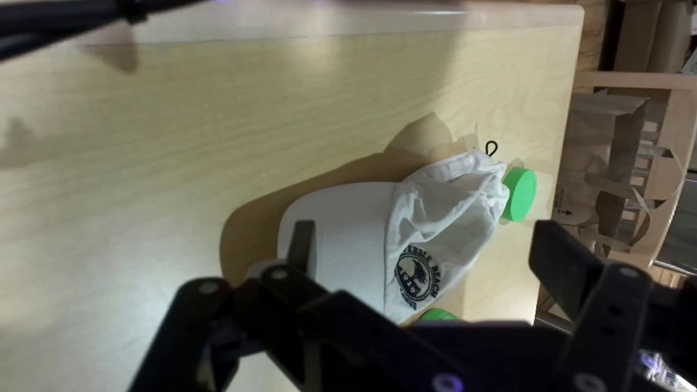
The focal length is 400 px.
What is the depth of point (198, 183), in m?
0.220
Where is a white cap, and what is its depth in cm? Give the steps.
Location: (403, 232)
Opposite edges: (384, 182), (417, 311)
Size in the image = √((417 - 384)² + (311 - 182)²) = 133 px
Physical size ≈ 9.9 cm
Distance = focal length · physical size / size in the image = 400 · 9.9 / 133 = 29.8 cm
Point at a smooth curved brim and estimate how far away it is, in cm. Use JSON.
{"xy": [347, 208], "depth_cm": 27.4}
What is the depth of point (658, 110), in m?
0.900
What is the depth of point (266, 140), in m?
0.243
